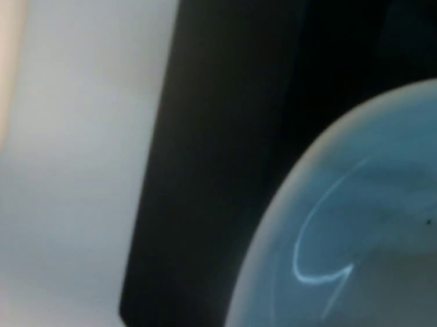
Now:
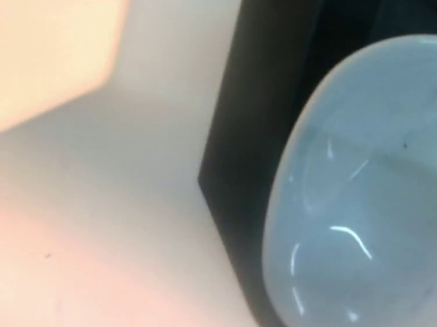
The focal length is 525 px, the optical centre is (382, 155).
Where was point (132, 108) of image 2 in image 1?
[30, 188]
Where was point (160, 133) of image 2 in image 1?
[72, 220]
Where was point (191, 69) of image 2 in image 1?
[108, 134]
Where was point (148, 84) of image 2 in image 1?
[49, 155]
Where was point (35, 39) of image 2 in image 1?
out of view
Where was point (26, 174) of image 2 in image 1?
out of view
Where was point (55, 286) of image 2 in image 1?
out of view
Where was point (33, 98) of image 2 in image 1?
out of view
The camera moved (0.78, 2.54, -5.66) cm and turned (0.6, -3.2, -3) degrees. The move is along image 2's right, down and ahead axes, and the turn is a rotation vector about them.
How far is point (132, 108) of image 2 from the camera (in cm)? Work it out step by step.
Match in image 1: (30, 188)
Lens distortion: small
With the camera's turn undone = (30, 188) rotated by (-0.6, 3.2, 3) degrees = (70, 175)
Shift in y = 175 - 108 = 67 px
Pixels from centre = 175 - 155 = 20 px
Depth = (focal length * move down - pixels from centre * move ahead) / shift = (525 * 2.54 - 20 * (-5.66)) / 67 = (1333.5 - (-113.2)) / 67 = 1446.7 / 67 = 21.6 cm
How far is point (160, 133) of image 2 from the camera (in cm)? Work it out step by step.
Match in image 1: (72, 220)
Lens distortion: small
With the camera's turn undone = (72, 220) rotated by (-0.6, 3.2, 3) degrees = (107, 208)
Shift in y = 208 - 133 = 75 px
Pixels from centre = 208 - 155 = 53 px
Depth = (focal length * move down - pixels from centre * move ahead) / shift = (525 * 2.54 - 53 * (-5.66)) / 75 = (1333.5 - (-299.98)) / 75 = 1633.48 / 75 = 21.8 cm
